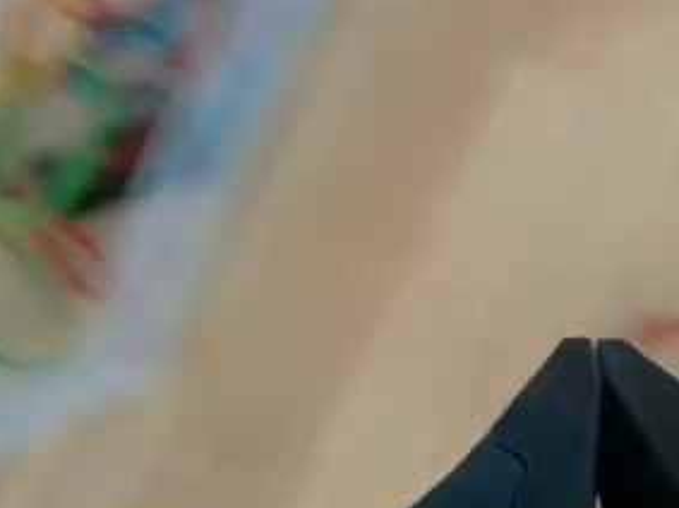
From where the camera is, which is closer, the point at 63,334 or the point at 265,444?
the point at 265,444

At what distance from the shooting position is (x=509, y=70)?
0.829 ft

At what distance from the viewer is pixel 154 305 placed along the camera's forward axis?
0.932ft

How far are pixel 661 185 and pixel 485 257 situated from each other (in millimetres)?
61

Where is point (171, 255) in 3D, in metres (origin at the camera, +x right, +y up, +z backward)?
(-0.055, 0.000, -0.284)

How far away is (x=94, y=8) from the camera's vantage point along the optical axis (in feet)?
0.977

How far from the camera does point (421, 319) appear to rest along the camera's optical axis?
0.257 metres

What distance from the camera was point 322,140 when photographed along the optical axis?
0.271m

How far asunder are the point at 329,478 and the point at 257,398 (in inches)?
1.42

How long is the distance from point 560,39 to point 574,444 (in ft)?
0.675

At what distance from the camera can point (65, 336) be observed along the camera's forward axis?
0.967ft

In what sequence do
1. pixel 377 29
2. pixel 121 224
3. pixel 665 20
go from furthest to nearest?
1. pixel 121 224
2. pixel 377 29
3. pixel 665 20

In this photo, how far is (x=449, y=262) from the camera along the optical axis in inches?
10.04

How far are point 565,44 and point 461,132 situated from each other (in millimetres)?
45

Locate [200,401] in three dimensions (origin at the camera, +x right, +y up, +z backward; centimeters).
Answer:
(-4.5, -5.0, -27.9)

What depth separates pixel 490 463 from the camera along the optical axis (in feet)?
0.222

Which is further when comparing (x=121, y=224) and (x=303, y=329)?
(x=121, y=224)

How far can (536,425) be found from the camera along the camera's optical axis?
7.5cm

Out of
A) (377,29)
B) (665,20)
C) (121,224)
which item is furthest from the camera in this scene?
(121,224)

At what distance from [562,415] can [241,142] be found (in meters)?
0.217

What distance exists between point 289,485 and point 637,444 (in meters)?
0.207

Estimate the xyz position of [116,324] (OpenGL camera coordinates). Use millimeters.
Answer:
(-74, -24, -289)

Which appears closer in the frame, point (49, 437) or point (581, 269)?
point (581, 269)
